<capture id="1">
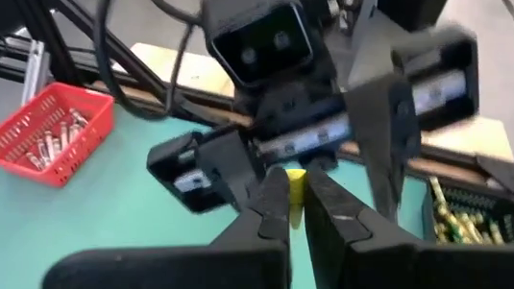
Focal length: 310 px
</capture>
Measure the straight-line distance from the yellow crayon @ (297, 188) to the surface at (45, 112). Roughly 511 mm
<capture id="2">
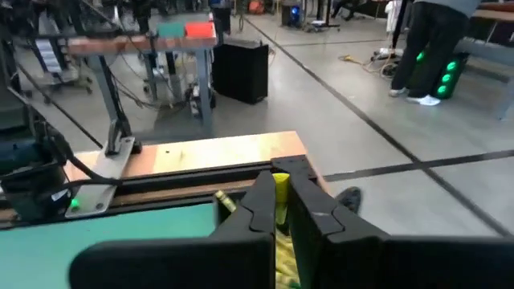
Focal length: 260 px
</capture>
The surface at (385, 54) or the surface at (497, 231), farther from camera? The surface at (385, 54)
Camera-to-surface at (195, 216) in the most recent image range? Roughly 340 mm
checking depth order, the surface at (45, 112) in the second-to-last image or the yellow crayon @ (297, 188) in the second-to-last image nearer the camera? The yellow crayon @ (297, 188) in the second-to-last image
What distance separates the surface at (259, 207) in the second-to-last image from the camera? Roughly 75 mm
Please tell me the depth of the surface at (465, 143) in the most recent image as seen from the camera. Roughly 1899 mm
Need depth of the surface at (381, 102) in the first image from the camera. Roughly 139 mm
